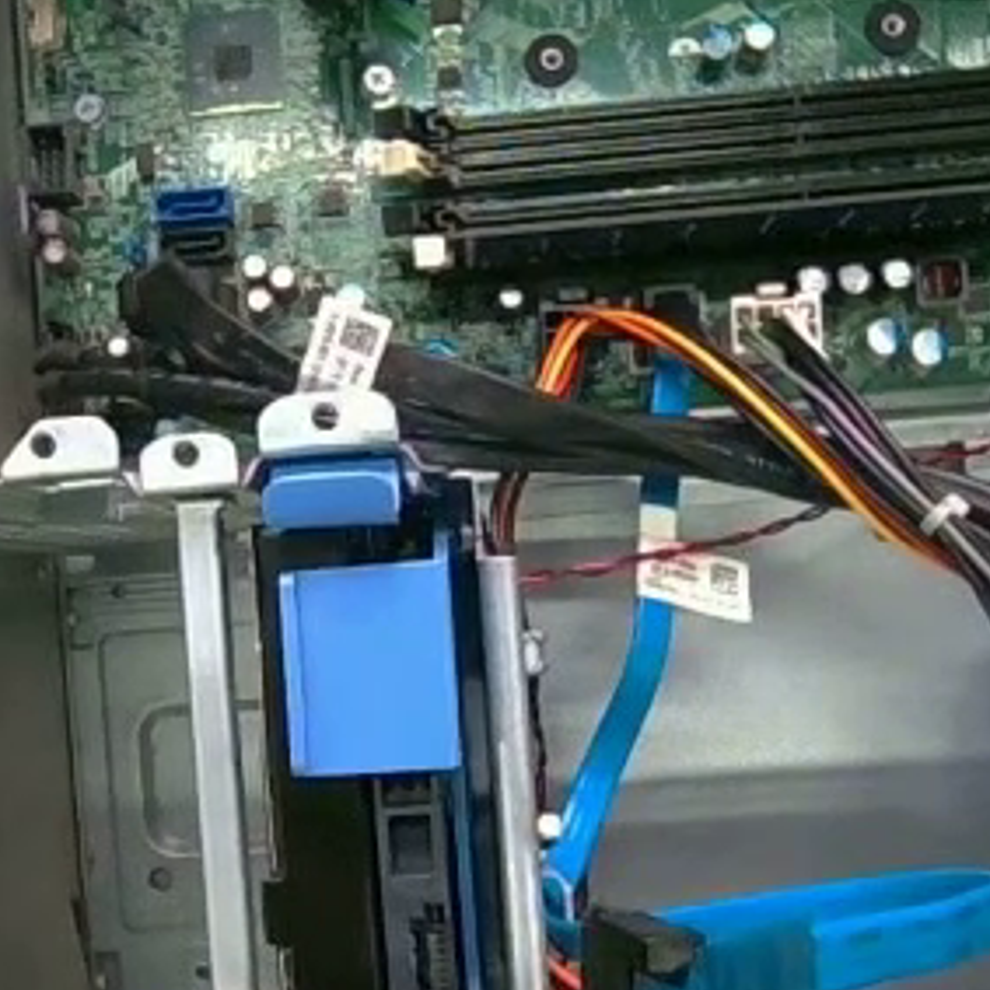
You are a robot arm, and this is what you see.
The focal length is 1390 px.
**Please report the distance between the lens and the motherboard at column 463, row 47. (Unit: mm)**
311 mm

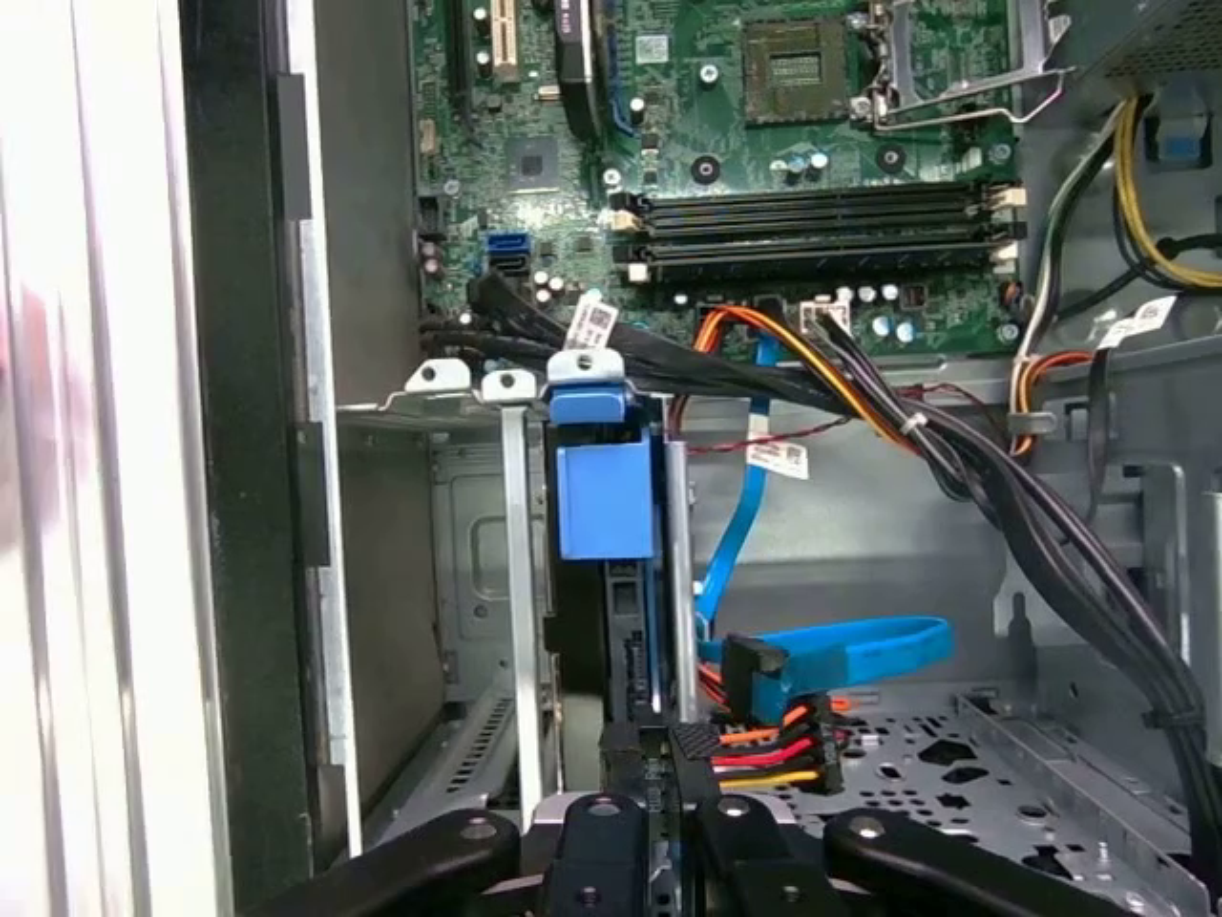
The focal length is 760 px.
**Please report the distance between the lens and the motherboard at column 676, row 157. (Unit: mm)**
311 mm

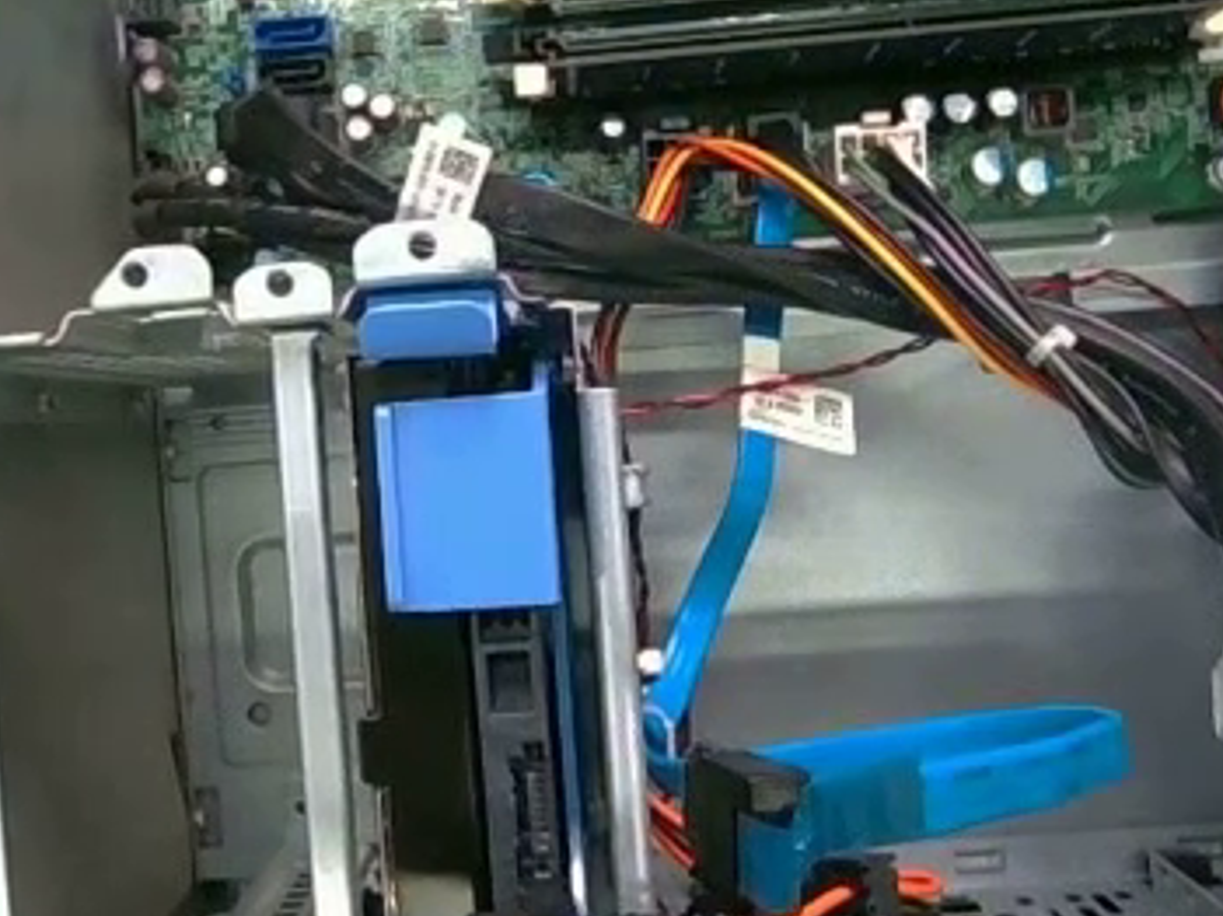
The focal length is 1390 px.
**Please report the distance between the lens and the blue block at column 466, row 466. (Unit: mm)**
170 mm

